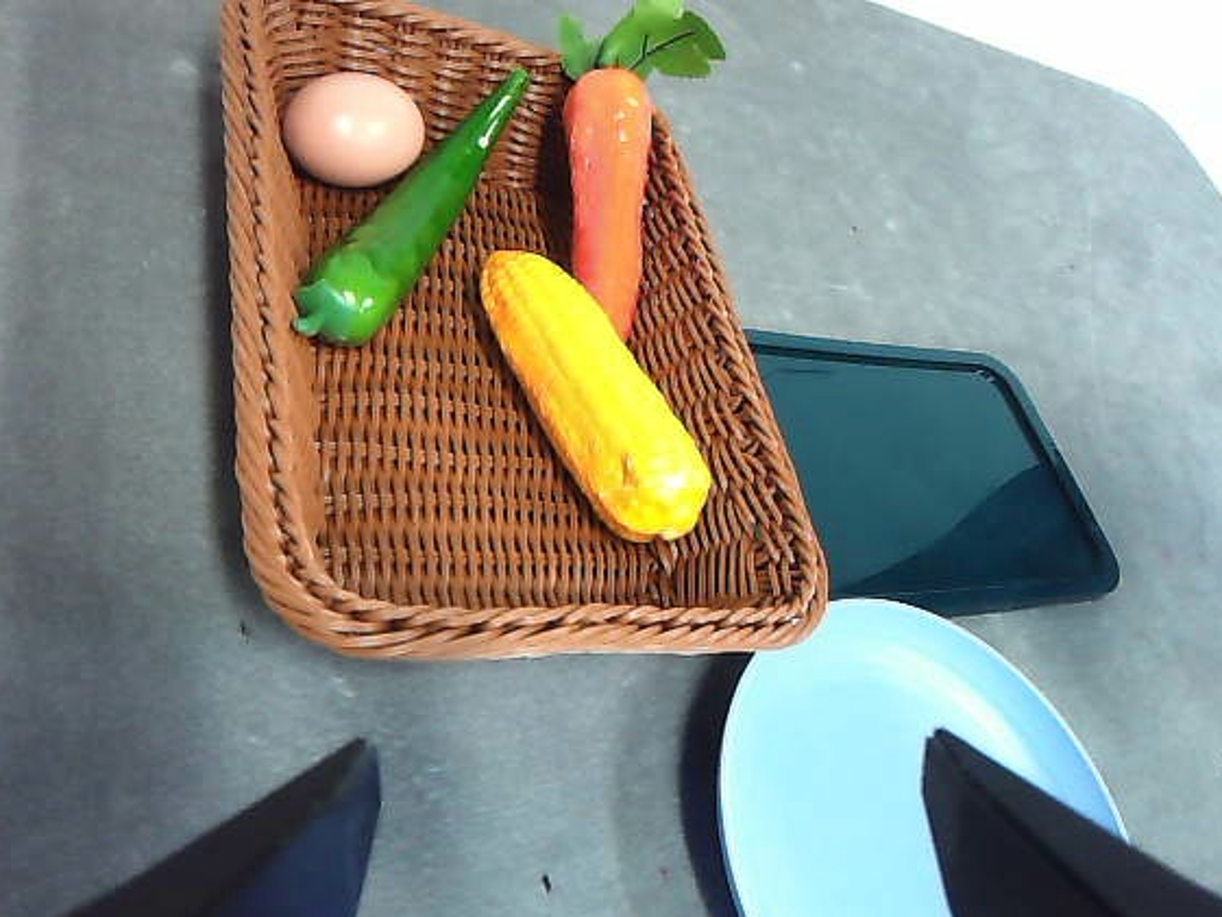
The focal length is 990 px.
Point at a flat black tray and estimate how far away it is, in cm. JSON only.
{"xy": [922, 469], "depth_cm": 53.0}
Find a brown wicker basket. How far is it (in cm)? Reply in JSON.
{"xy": [530, 632], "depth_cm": 28.7}
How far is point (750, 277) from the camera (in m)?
0.552
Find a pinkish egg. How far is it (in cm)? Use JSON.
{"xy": [353, 127], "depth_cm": 39.5}
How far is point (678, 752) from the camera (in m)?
0.369
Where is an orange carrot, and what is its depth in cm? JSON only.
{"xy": [611, 166], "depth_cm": 42.9}
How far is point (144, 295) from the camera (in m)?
0.363
